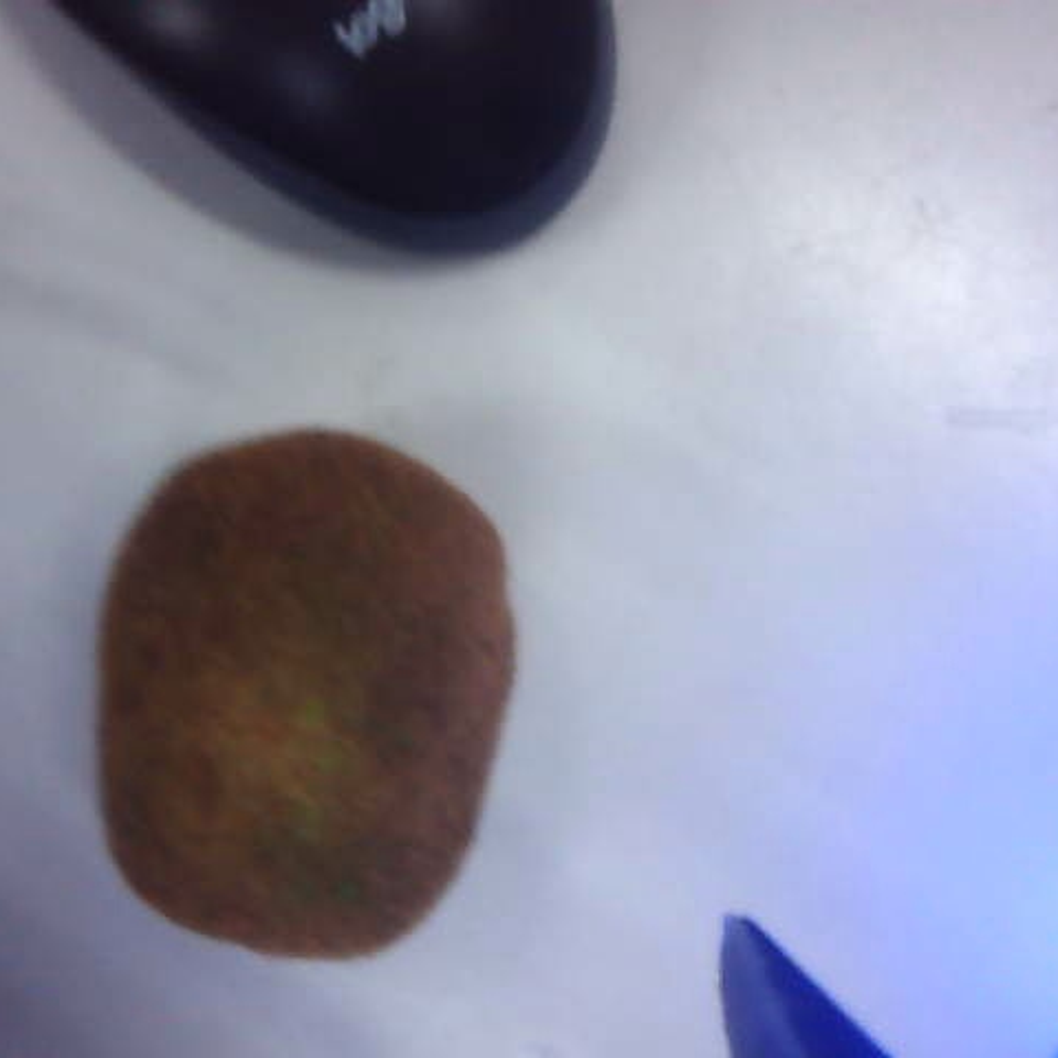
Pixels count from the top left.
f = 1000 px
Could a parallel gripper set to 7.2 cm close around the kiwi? yes
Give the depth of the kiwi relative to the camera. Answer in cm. about 12 cm
